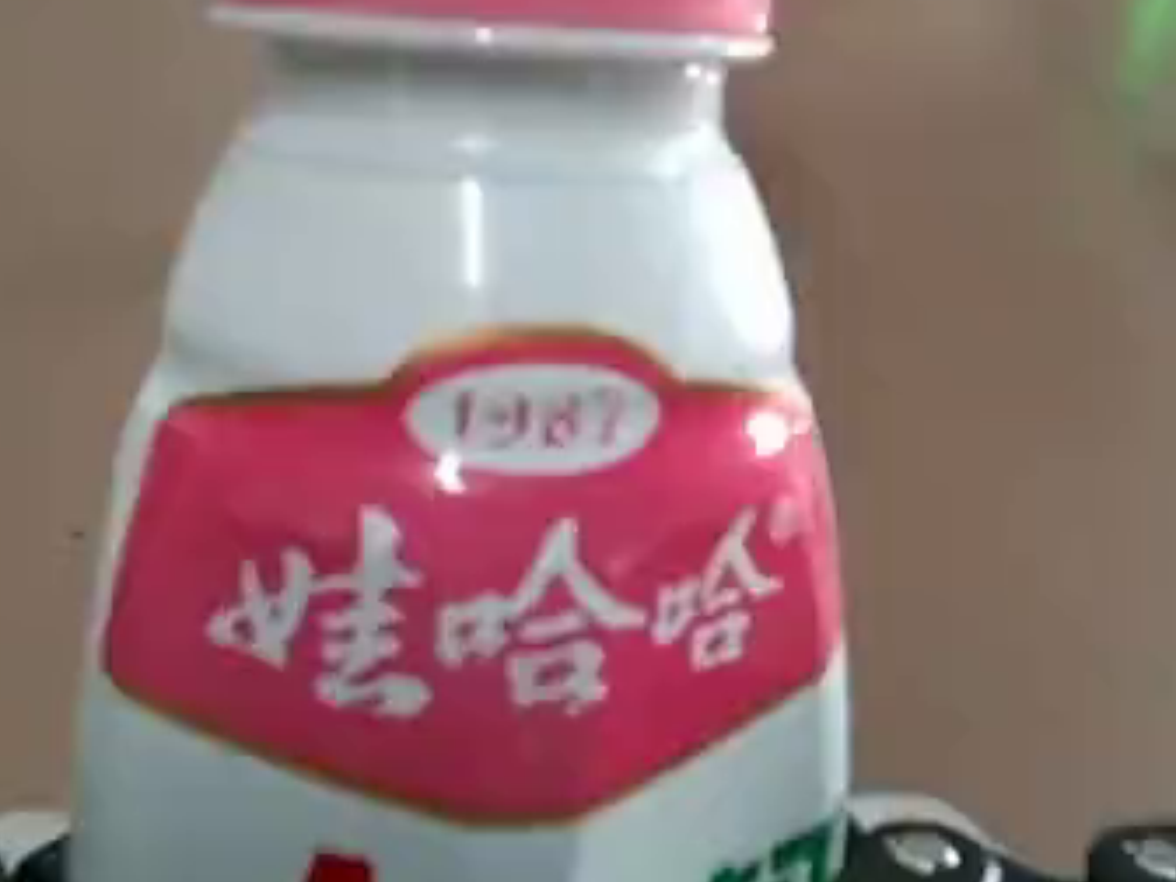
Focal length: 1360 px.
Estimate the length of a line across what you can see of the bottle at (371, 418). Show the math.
Physical size: about 4.5 cm
Edge pixels: (131, 418), (813, 418)
Apparent size = 813 - 131 = 682 px
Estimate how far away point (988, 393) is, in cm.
56.3
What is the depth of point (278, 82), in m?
0.090
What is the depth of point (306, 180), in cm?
8.6
